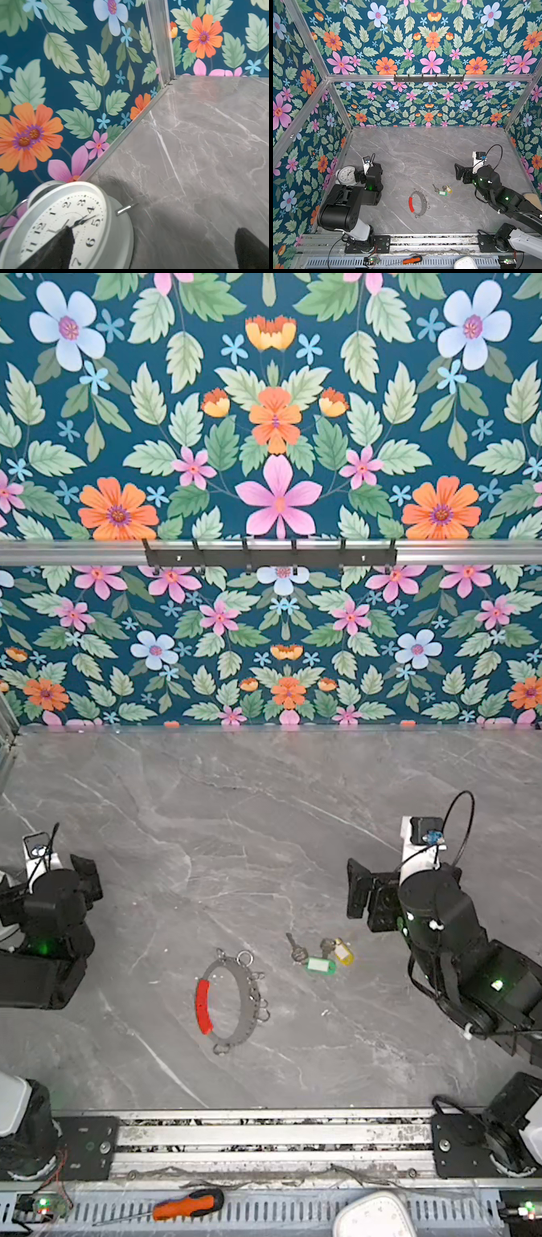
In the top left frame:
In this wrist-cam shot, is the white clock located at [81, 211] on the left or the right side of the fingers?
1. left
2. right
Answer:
1. left
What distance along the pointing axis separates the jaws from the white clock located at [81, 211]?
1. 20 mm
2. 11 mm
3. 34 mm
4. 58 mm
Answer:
4. 58 mm
